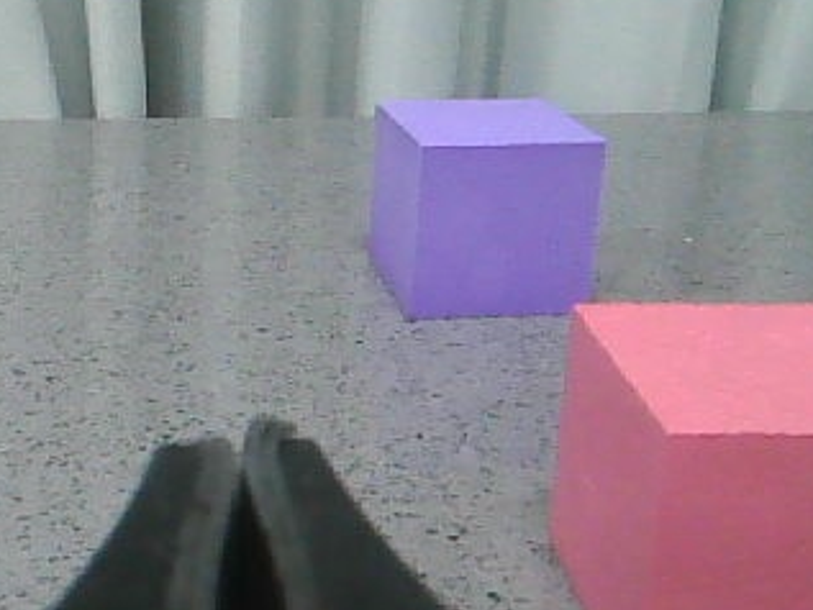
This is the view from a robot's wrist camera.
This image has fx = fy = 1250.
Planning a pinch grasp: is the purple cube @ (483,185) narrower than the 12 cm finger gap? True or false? True
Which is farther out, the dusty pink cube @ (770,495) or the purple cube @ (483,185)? The purple cube
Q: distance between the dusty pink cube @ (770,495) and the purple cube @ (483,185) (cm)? About 18.4 cm
